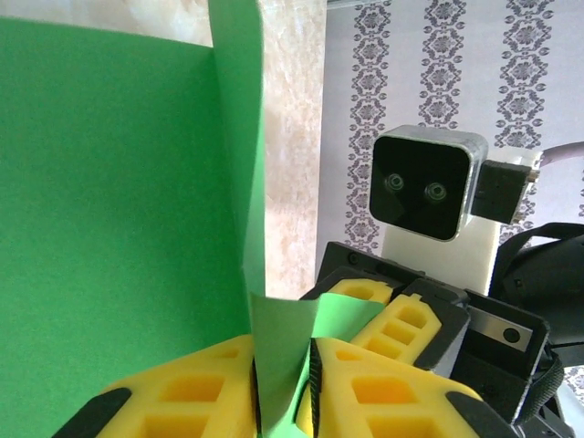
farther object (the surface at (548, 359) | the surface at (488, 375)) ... the surface at (548, 359)
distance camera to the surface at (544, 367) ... 204 millimetres
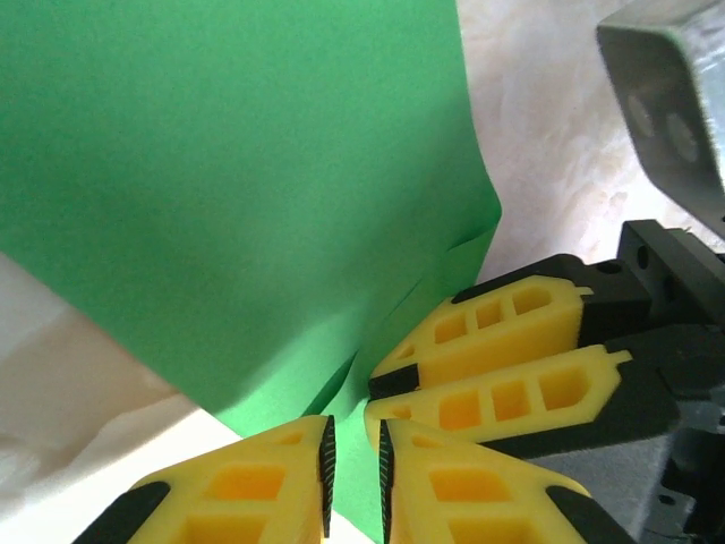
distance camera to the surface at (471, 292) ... 137 millimetres
